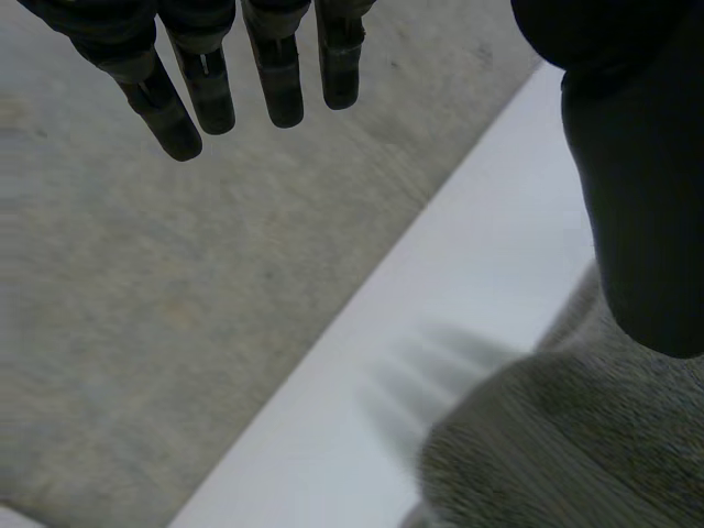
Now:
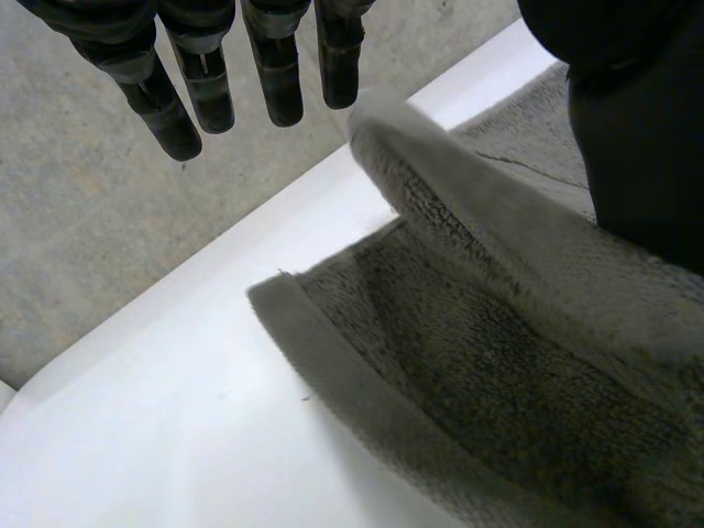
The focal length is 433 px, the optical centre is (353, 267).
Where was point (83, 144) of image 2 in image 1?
[167, 279]
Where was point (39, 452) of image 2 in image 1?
out of view
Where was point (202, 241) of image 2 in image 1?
[302, 349]
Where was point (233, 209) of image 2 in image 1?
[327, 306]
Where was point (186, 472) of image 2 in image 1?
out of view
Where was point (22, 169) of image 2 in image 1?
[112, 321]
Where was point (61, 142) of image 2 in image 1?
[145, 283]
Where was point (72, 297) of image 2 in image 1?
[179, 446]
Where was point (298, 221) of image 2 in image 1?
[430, 301]
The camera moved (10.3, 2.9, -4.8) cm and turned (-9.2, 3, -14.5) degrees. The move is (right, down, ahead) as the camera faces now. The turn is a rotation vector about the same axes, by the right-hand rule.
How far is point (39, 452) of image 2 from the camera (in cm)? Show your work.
Same point in image 1: out of view, so can't triangulate
Estimated depth ≈ 34.4 cm
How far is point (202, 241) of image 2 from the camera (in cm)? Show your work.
Same point in image 1: (302, 349)
Lens distortion: small
Corrected for the turn = (302, 349) rotated by (9.2, -3, 14.5) degrees = (270, 262)
Shift in x = 270 - 202 = 68 px
Pixels from centre = 270 - 353 = -83 px
Depth = (focal length · move right - pixels from centre · move ahead) / shift = (433 · 10.3 - (-83) · (-4.8)) / 68 = (4459.9 - 398.4) / 68 = 4061.5 / 68 = 59.7 cm
